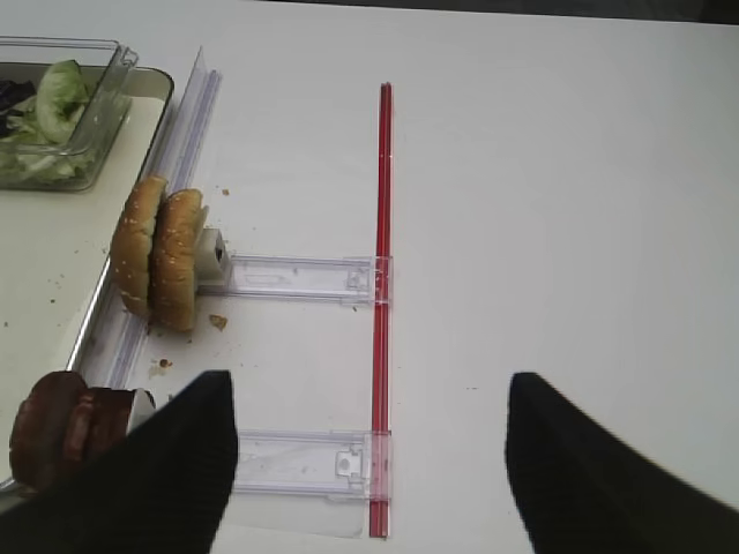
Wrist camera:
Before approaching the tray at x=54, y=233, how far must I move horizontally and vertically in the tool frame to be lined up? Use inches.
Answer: 9.2 to the left, 2.5 down
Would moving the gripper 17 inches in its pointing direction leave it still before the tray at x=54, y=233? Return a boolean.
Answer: False
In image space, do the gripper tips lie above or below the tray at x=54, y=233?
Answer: Below
